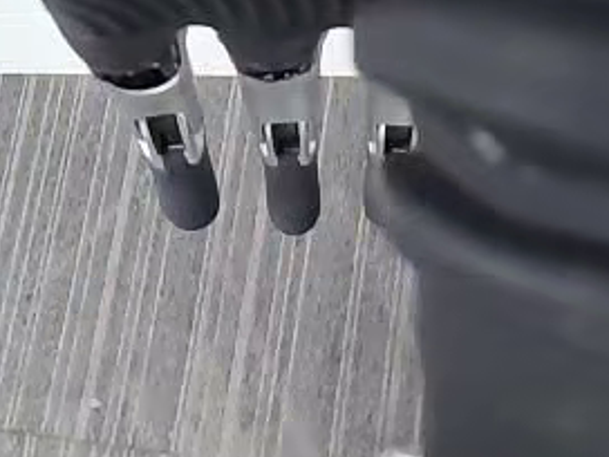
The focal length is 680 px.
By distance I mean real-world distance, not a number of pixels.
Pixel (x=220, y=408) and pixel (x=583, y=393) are 0.551 meters apart.
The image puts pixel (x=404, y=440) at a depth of 0.530 meters.
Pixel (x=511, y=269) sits 0.059 meters from the camera.
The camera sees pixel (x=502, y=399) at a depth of 0.064 meters.
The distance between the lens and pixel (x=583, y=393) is 0.059 meters.
